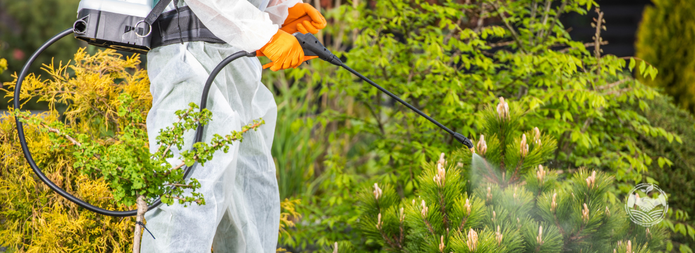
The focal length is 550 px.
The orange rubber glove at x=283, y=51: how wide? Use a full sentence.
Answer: The real width of the orange rubber glove at x=283, y=51 is roughly 0.4 feet.
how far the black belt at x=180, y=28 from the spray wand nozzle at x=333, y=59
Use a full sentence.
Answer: The segment joining the black belt at x=180, y=28 and the spray wand nozzle at x=333, y=59 has a length of 1.5 feet.
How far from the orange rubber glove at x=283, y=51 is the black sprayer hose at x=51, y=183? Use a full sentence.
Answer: The black sprayer hose at x=51, y=183 and the orange rubber glove at x=283, y=51 sit about 2.4 feet from each other.
